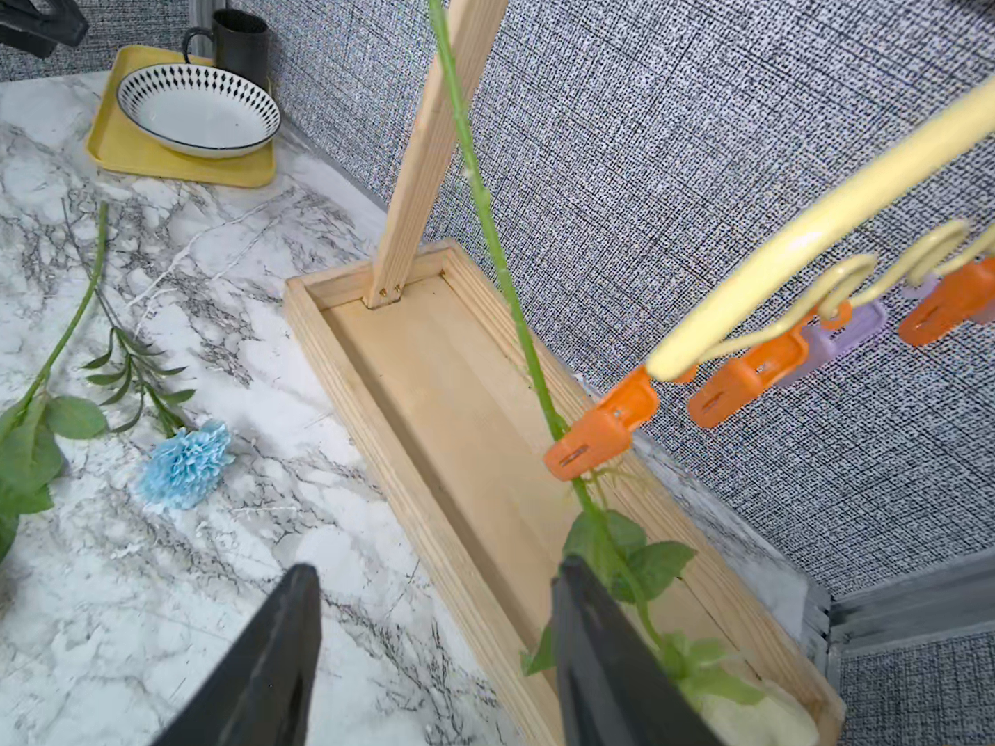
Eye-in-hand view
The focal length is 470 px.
1. Depth of the orange plastic clothespin clip near (597, 437) from the viewer? Report lengths in centimeters. Number only.
14.5
2. Please estimate how far the blue flower lies ahead of the gripper tips along its pointing axis. Report lengths in centimeters. Number only.
21.3
3. Relative to my fingertips, how far to the side is the blue flower? Report lengths in centimeters. Number only. Positive means right.
-19.1
4. Would lining up on the orange plastic clothespin clip near (597, 437) mean heading right? True or false?
True.
